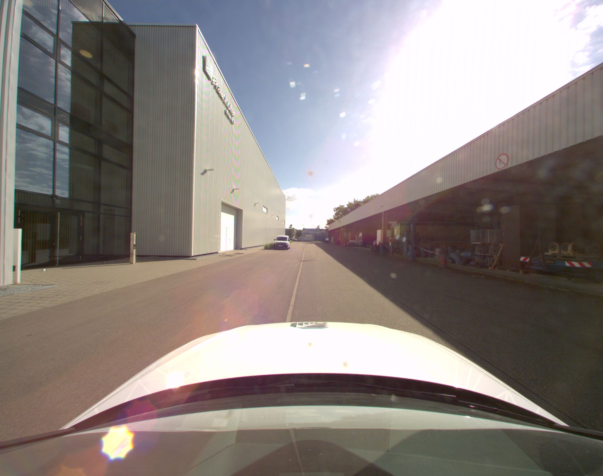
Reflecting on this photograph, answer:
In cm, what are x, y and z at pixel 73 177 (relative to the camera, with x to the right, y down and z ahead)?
(-1448, -361, 1404)

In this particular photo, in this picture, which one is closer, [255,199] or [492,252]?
[492,252]

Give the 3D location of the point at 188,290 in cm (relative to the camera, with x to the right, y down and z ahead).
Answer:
(-316, 144, 606)

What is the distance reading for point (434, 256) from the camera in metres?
13.8

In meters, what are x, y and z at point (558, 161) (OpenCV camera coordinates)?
(12.43, -3.63, 11.10)

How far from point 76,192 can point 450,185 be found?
21.7 metres

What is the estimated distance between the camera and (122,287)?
6.03 metres

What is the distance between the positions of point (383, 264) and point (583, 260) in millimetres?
6911

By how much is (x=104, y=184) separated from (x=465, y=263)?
21220 mm

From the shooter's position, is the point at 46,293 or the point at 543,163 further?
the point at 543,163

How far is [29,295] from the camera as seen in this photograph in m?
5.16

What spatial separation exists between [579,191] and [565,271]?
43.2 ft

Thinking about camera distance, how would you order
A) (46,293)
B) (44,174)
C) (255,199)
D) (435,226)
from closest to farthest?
(46,293), (44,174), (435,226), (255,199)

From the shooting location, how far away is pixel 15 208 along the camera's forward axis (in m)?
5.48

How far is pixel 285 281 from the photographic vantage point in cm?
795

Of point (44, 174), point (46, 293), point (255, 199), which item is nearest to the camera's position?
point (46, 293)

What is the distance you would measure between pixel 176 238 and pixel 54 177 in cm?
578

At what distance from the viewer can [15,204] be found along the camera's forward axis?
5472 mm

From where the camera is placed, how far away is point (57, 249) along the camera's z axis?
9.78 m

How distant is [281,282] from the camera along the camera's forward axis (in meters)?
7.55

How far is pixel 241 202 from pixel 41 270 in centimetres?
1676

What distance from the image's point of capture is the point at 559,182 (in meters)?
13.9

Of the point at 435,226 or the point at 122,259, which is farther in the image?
the point at 435,226
